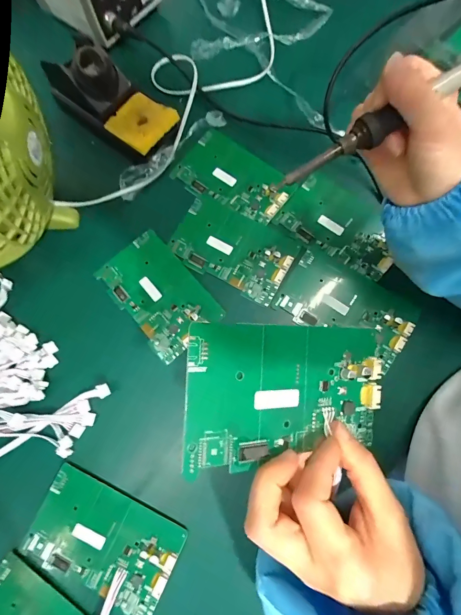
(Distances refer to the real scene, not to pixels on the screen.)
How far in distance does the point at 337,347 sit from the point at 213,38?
1.483 ft

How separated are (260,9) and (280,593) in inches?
24.37

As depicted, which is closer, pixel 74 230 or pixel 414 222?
pixel 414 222

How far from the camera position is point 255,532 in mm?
162

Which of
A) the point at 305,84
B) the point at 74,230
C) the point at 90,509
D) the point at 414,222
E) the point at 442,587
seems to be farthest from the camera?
the point at 305,84

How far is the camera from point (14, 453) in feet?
1.00

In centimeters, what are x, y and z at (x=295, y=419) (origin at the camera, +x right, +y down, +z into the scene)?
(3.9, 6.7, 19.2)

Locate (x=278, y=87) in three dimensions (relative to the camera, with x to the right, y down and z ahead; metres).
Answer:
(0.060, -0.275, 0.401)

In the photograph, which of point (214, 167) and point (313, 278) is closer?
point (313, 278)

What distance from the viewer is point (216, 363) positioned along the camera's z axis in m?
0.17

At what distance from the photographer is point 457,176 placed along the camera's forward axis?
22.6cm

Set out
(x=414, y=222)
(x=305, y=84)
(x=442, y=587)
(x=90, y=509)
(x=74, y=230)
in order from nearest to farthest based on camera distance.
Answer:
(x=442, y=587), (x=414, y=222), (x=90, y=509), (x=74, y=230), (x=305, y=84)

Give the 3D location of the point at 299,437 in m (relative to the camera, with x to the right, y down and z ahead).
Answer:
(0.042, 0.078, 0.192)

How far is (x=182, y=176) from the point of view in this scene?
0.38 m

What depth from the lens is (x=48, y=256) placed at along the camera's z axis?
0.36m

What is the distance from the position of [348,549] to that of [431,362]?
0.725ft

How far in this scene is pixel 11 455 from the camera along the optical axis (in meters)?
0.30

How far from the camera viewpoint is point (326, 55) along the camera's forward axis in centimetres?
43.5

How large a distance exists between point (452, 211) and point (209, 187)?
244mm

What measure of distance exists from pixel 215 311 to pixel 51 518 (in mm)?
243

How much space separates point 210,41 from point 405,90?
34.0 cm

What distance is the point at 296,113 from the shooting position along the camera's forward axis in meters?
0.40

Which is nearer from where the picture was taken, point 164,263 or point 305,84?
point 164,263
